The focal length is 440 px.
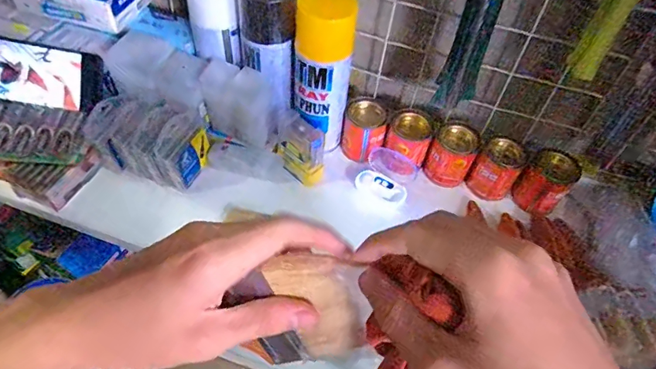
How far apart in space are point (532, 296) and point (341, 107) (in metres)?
0.399

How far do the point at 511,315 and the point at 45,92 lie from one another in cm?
58.2

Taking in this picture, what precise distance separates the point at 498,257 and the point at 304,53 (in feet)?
1.164

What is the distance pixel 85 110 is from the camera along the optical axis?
53.2cm

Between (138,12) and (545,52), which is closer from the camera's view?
(545,52)

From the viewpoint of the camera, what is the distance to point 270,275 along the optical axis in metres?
0.236

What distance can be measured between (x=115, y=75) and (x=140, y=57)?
37 millimetres

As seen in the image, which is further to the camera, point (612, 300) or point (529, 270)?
point (612, 300)

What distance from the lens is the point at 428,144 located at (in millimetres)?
554

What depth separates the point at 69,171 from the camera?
507mm

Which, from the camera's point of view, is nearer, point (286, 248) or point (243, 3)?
point (286, 248)

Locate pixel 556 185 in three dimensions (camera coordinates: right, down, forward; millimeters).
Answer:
(276, 2, 532)

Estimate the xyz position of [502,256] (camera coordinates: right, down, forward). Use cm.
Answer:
(7.1, 3.0, 18.0)

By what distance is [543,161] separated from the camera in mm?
542

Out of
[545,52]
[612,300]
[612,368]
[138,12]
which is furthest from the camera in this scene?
[138,12]

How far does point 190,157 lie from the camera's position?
20.71 inches

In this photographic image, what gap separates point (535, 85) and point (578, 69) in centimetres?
11.9

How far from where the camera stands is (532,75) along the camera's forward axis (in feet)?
1.735

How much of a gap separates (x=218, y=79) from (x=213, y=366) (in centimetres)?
51.0

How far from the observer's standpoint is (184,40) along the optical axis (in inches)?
21.80

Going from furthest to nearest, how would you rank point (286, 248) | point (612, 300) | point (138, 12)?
point (138, 12) → point (612, 300) → point (286, 248)

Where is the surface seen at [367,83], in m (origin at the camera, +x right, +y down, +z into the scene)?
(0.055, -0.140, 0.611)

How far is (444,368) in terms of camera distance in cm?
18.3
